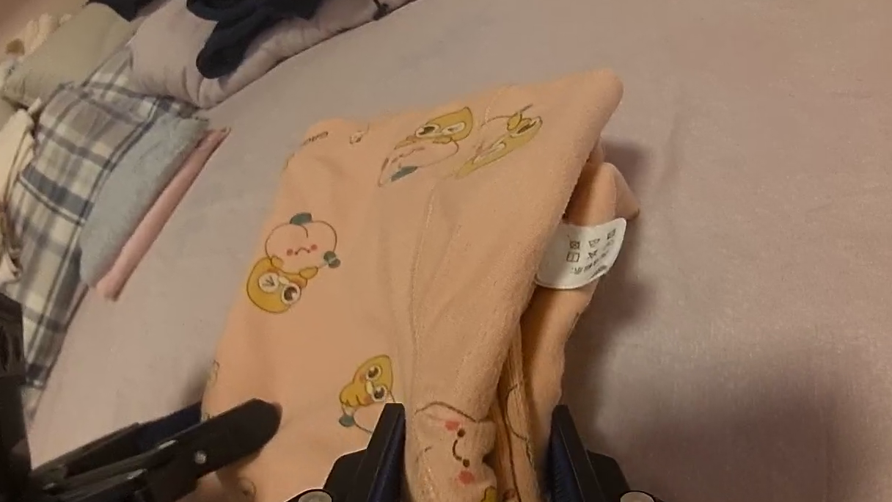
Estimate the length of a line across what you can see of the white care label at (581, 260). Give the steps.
Physical size: about 1.5 cm
Opposite edges: (579, 226), (583, 286)
Size in pixels = sqrt((583 - 579)^2 + (286 - 226)^2) = 60 px
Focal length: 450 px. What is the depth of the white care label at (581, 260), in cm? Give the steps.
Distance = focal length * physical size / size in pixels = 450 * 1.5 / 60 = 11.2 cm
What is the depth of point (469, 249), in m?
0.109
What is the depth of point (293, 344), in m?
0.169
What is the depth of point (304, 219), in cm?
20.0
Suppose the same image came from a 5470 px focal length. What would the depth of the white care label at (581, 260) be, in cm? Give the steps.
Distance = focal length * physical size / size in pixels = 5470 * 1.5 / 60 = 136.8 cm
